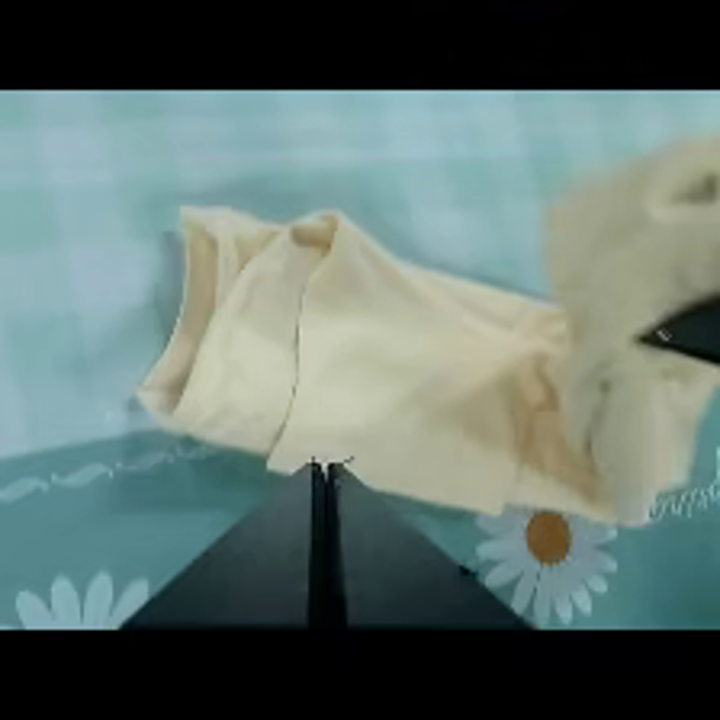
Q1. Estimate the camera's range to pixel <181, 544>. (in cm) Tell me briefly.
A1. In camera coordinates, pixel <181, 544> has a depth of 43.4 centimeters.

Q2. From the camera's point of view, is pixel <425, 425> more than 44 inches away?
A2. no

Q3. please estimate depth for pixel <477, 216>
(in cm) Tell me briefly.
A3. The estimated depth of pixel <477, 216> from the camera is 55.3 centimeters.

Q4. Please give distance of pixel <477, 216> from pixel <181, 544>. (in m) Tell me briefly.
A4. The straight-line distance between pixel <477, 216> and pixel <181, 544> is 0.305 meters.

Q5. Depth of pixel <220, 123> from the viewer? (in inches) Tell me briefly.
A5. Looking through the camera, pixel <220, 123> is about 19.1 inches away.

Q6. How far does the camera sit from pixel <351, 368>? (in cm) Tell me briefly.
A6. From where the picture was taken, pixel <351, 368> is about 47.9 centimeters away.

